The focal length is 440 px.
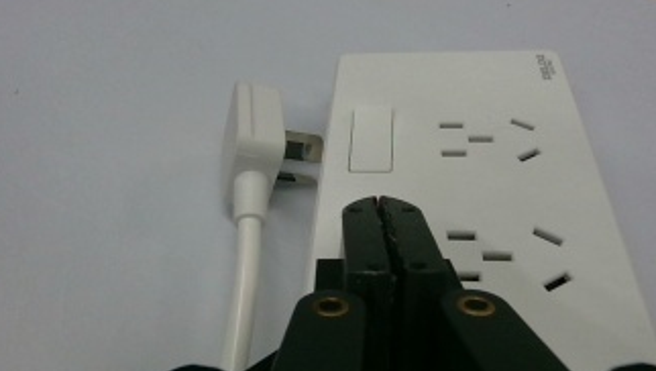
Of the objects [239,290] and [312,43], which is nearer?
[239,290]

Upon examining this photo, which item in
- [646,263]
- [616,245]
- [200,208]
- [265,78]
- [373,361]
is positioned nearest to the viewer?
[373,361]

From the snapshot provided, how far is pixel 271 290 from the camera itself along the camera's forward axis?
0.478 ft

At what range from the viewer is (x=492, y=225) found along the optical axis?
0.123 meters

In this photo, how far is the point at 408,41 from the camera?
22.5 cm

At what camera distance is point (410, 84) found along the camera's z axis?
0.166 meters

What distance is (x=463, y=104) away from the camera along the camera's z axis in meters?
0.156

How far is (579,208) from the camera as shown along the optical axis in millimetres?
124

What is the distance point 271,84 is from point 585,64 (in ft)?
0.477

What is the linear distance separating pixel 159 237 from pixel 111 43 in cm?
14.5

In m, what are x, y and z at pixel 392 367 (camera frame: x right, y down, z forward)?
(0.012, 0.033, 0.078)

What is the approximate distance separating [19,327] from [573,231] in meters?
0.176

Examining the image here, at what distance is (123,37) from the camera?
0.842ft

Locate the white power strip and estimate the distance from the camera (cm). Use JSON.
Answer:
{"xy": [508, 194], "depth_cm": 12.9}

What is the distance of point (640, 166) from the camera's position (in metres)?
0.162

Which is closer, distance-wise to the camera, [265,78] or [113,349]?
[113,349]

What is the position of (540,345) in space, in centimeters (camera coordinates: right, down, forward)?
(2.9, 2.2, 5.9)

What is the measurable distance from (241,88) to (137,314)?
84 mm
